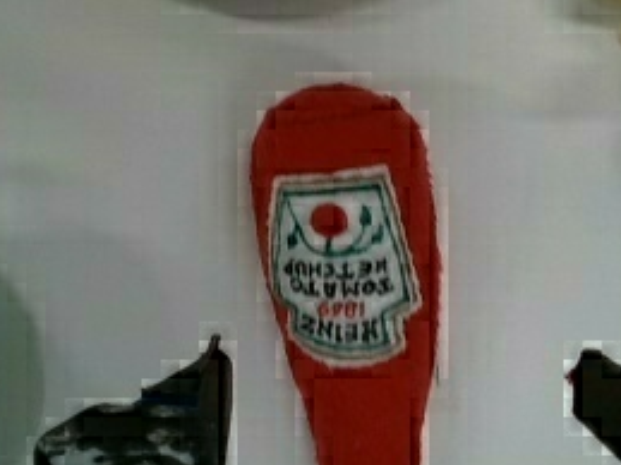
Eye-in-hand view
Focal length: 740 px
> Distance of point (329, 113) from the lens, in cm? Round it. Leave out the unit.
30
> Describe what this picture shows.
A red, ketchup-bottle-shaped item with a Heinz Tomato Ketchup label lies on a pale surface, with dark gripper fingers at the lower left and right edges.
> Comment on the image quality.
The image is low-resolution and soft, with visible blocky compression artifacts.
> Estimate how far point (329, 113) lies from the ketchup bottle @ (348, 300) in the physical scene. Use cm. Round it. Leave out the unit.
8
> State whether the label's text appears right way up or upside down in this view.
The label's text appears upside down.
